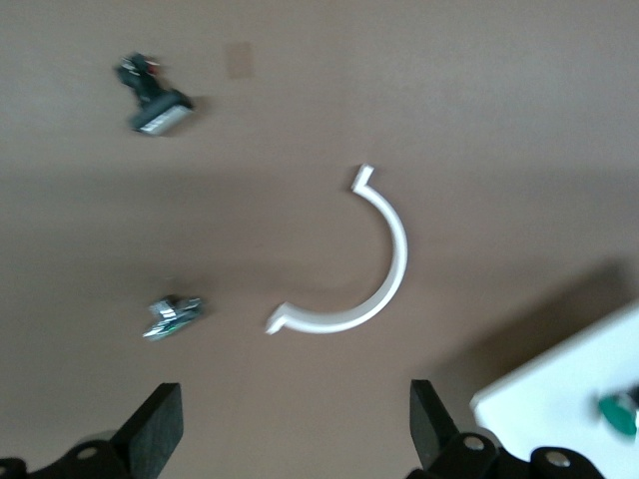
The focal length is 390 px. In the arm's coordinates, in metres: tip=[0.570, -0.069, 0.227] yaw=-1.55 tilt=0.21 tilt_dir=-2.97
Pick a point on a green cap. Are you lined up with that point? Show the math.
Green cap: pixel (619, 411)
Spot straight below the gripper: (304, 238)
Offset right in the image: about 0.290 m
Offset up in the image: about -0.154 m
Image right, in the arm's axes = (cos(yaw), sin(yaw)) = (cos(-1.55), sin(-1.55)) = (0.021, -1.000)
Image up, in the arm's axes = (-sin(yaw), cos(yaw)) = (1.000, 0.021)
Move = offset right * image right + offset up * image up = 0.290 * (0.021, -1.000) + (-0.154) * (1.000, 0.021) = (-0.148, -0.293) m
New position = tip + move = (0.570, -0.069) + (-0.148, -0.293) = (0.422, -0.362) m
Length of the move = sqrt((-0.148)^2 + (-0.293)^2) = 0.328 m
Lined up (within 0.02 m)? 0.328 >= 0.02, so no
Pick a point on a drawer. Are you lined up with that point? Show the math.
Drawer: pixel (558, 398)
Spot straight below the gripper: (304, 238)
Offset right in the image: about 0.238 m
Offset up in the image: about -0.147 m
Image right, in the arm's axes = (cos(yaw), sin(yaw)) = (cos(-1.55), sin(-1.55)) = (0.021, -1.000)
Image up, in the arm's axes = (-sin(yaw), cos(yaw)) = (1.000, 0.021)
Move = offset right * image right + offset up * image up = 0.238 * (0.021, -1.000) + (-0.147) * (1.000, 0.021) = (-0.142, -0.241) m
New position = tip + move = (0.570, -0.069) + (-0.142, -0.241) = (0.428, -0.310) m
Length of the move = sqrt((-0.142)^2 + (-0.241)^2) = 0.280 m
Lined up (within 0.02 m)? 0.280 >= 0.02, so no
